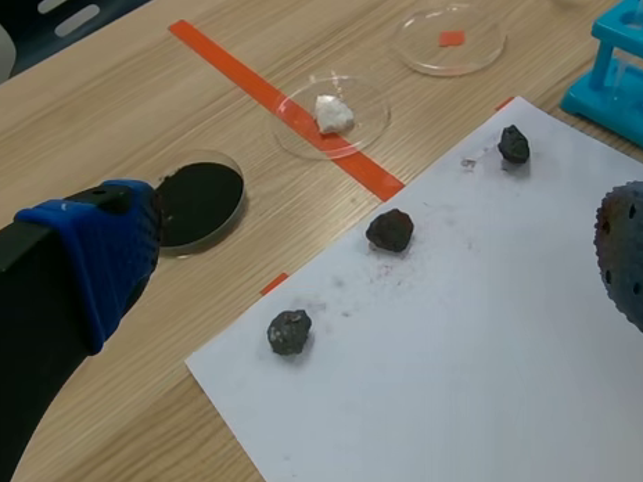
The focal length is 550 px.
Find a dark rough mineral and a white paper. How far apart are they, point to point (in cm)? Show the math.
Dark rough mineral: pixel (290, 328), depth: about 30.2 cm
White paper: pixel (471, 387), depth: about 28.2 cm
Gap across the image: about 9.9 cm
Depth gap = 30.2 - 28.2 = 2.0 cm
Straight-line distance = sqrt(gap across the image^2 + depth gap^2) = sqrt(9.9^2 + 2.0^2) = 10.1 cm
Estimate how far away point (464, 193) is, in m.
0.359
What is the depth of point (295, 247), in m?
0.355
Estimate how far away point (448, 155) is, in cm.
38.1
